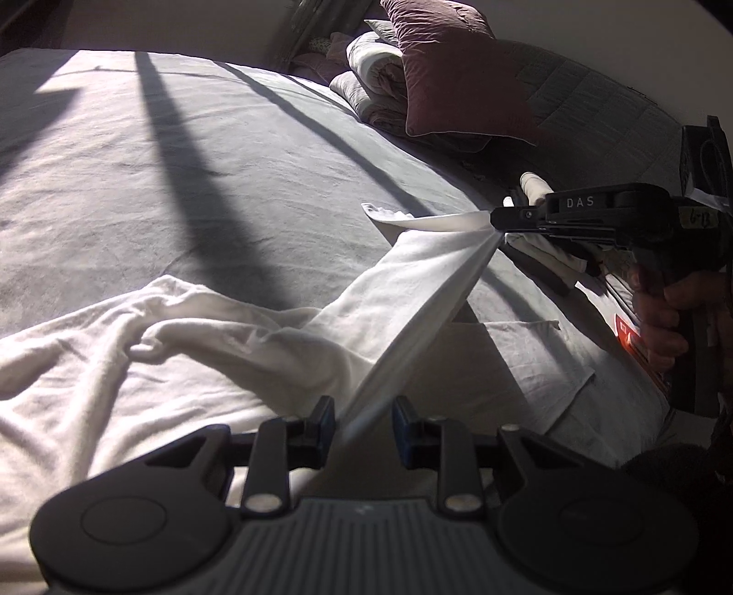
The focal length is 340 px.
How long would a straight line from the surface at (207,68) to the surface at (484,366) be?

Around 1173 mm

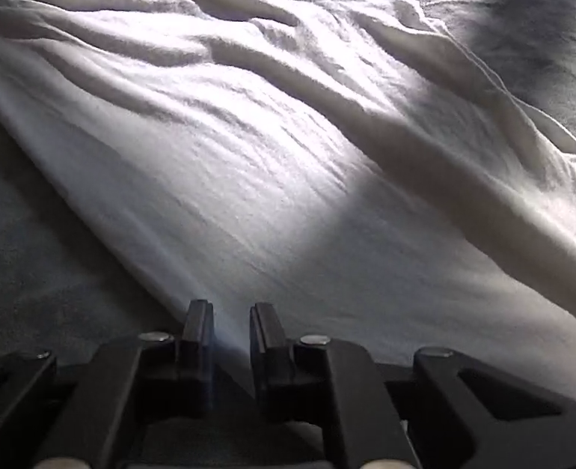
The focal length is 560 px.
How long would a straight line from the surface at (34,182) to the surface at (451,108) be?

Around 184 mm

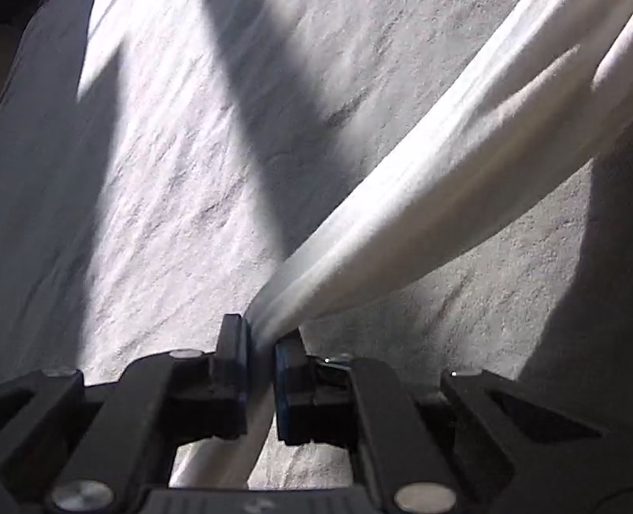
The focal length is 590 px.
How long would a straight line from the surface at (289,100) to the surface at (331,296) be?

Around 241 mm

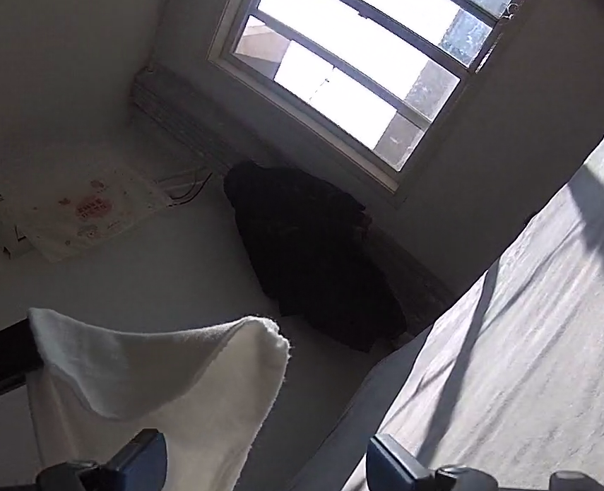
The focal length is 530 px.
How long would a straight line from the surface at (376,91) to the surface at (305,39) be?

Around 497 mm

